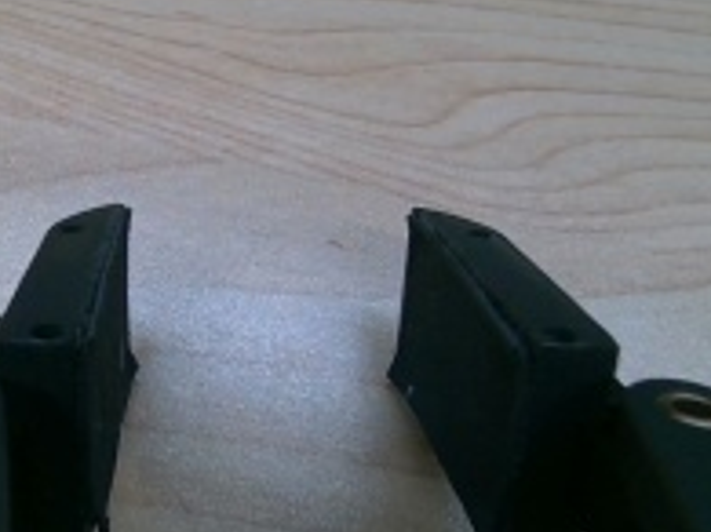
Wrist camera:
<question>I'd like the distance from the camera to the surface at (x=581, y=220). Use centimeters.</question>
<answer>13.1 centimeters</answer>
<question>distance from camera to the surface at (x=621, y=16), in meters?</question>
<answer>0.154 meters</answer>
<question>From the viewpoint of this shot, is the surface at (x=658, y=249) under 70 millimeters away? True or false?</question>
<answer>false</answer>
